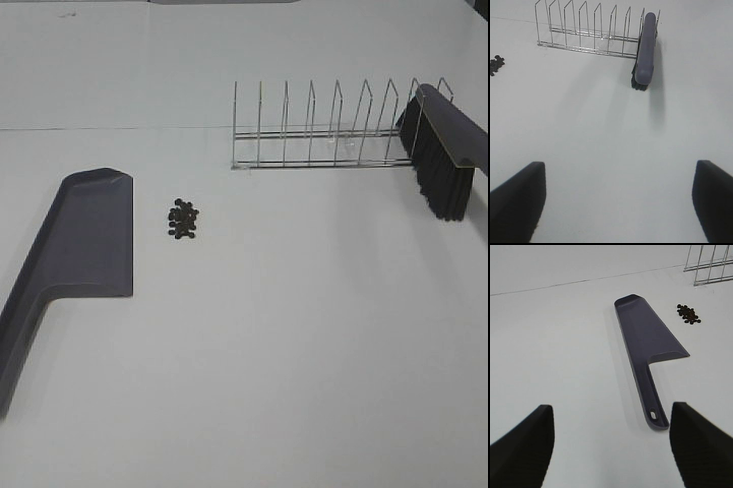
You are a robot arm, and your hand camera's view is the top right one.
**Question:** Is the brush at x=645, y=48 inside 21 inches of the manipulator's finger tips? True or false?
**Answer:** True.

